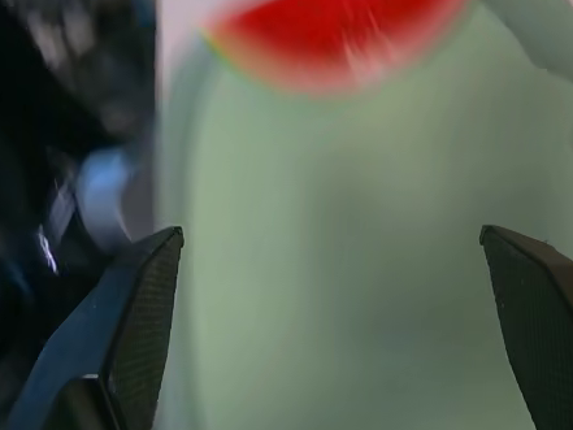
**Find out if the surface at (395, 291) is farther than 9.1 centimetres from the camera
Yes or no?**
yes

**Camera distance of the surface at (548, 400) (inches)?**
3.7 inches

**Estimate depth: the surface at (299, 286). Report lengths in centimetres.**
22.0 centimetres

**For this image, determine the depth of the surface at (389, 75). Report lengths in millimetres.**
241 millimetres

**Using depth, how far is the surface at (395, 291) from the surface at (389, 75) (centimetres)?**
10.2 centimetres

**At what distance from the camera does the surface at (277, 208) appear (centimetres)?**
23.4 centimetres

